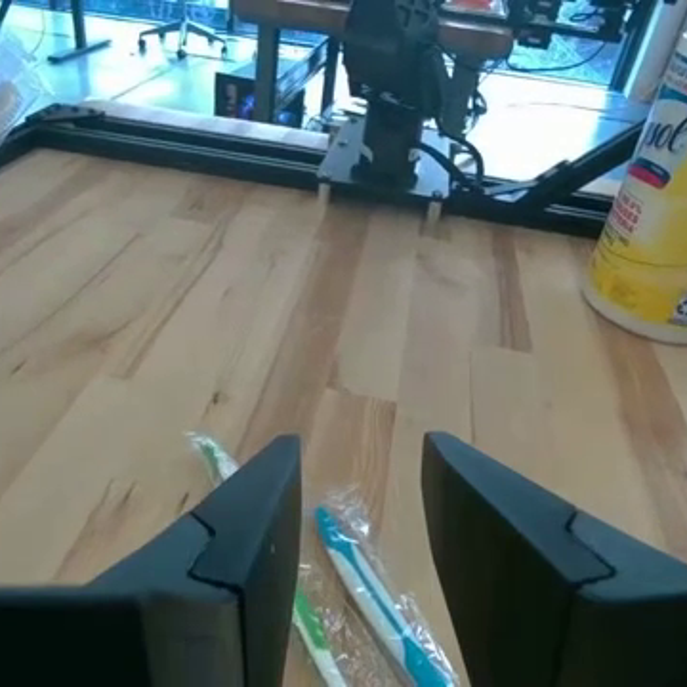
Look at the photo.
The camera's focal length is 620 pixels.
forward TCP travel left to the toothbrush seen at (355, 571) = 12 cm
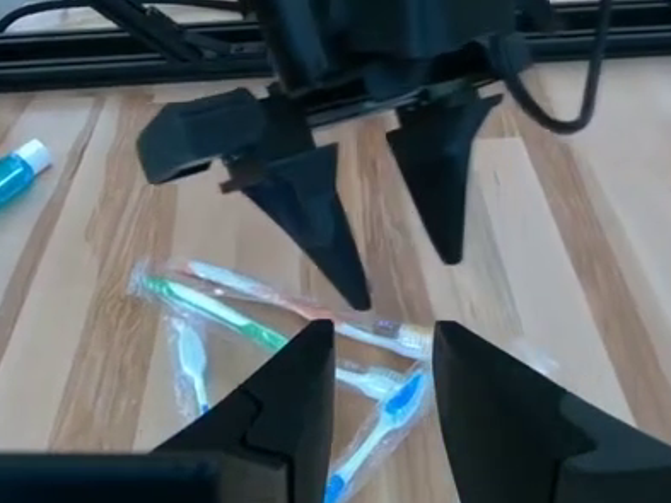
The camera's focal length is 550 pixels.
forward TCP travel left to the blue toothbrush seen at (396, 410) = 15 cm
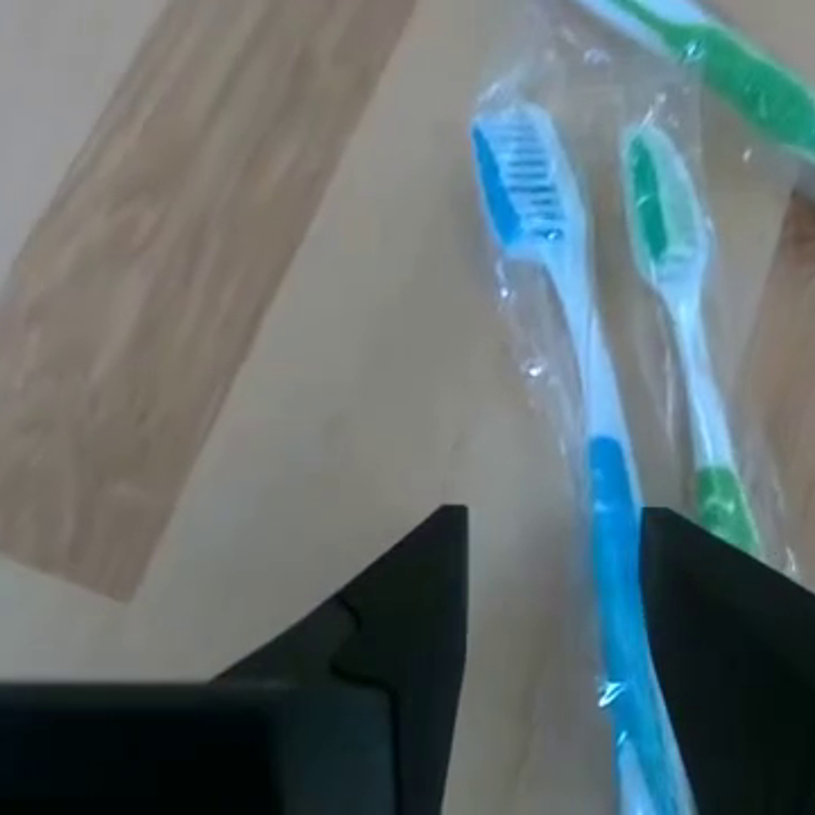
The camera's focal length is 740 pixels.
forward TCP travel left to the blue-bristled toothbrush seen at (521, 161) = 5 cm
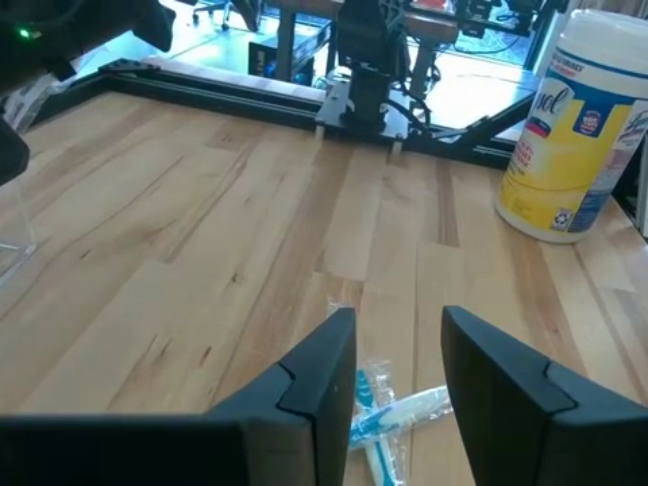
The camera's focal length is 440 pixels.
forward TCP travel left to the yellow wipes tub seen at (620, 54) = 29 cm
